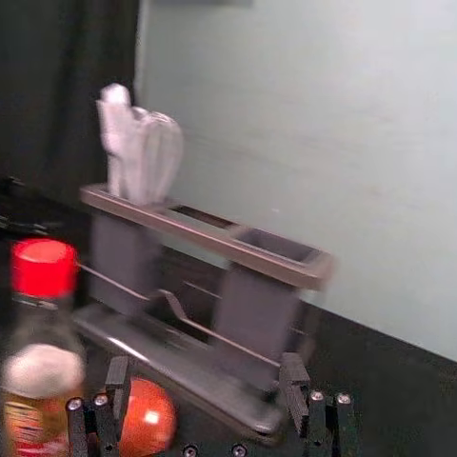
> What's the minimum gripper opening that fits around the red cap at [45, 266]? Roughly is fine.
Just about 4 cm.
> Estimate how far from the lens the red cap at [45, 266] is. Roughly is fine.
Roughly 20 cm from the viewpoint.
